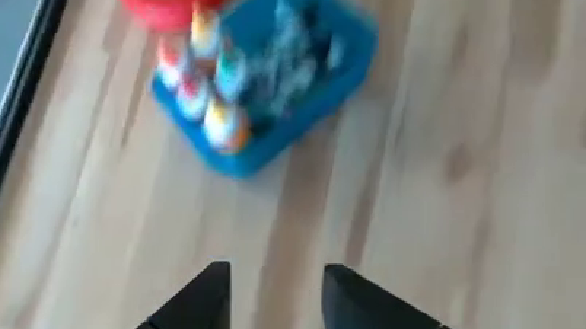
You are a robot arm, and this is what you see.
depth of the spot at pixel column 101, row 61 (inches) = 21.3
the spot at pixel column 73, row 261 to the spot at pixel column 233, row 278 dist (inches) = 6.9
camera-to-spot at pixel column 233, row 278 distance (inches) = 17.4
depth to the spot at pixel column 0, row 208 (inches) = 19.6
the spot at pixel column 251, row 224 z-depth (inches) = 18.0
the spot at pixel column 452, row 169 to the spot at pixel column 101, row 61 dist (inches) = 15.7
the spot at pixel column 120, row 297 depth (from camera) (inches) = 17.7
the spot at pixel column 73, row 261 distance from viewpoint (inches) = 18.4
